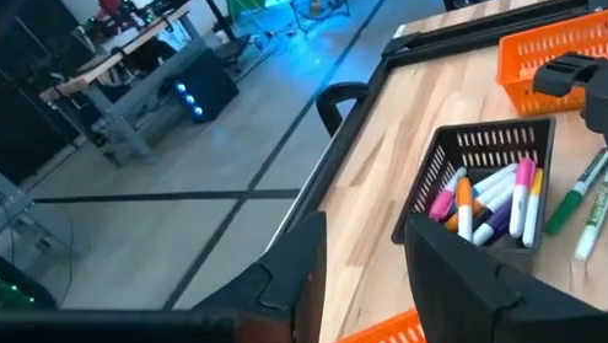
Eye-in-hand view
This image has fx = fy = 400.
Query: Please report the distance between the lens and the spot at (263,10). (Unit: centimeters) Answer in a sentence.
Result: In this image, the depth of the spot at (263,10) is roughly 493.1 centimeters.
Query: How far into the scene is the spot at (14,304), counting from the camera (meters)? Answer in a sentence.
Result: From the lens, the spot at (14,304) is about 2.324 meters away.
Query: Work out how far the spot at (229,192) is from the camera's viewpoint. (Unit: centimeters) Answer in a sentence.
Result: The spot at (229,192) is at a depth of 242.8 centimeters.
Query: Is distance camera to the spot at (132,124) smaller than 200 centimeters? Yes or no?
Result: No
